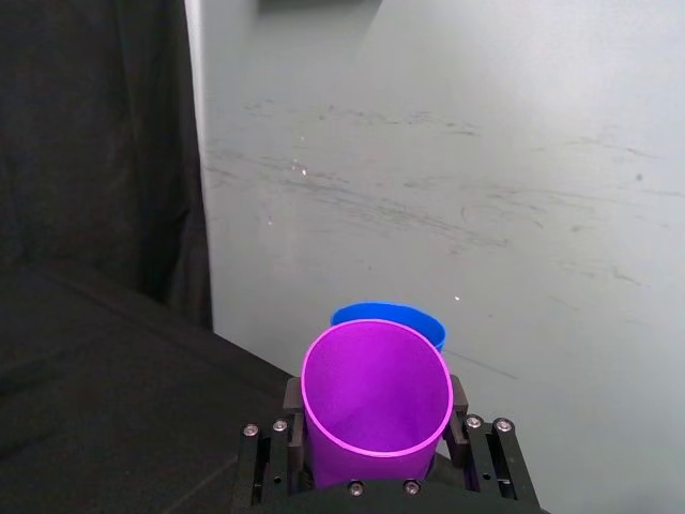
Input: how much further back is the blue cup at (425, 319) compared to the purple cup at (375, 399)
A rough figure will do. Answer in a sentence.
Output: Taking the purple cup at (375, 399) as the reference, the blue cup at (425, 319) is farther away by 74 mm.
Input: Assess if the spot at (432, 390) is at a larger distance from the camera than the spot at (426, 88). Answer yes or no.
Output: no
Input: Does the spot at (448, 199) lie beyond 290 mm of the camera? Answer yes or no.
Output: yes
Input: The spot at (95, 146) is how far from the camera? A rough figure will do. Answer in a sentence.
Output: In this image, the depth of the spot at (95, 146) is roughly 755 mm.
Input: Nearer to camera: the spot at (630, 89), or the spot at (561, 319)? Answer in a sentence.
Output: Between the spot at (630, 89) and the spot at (561, 319), the one more in the foreground is the spot at (630, 89).
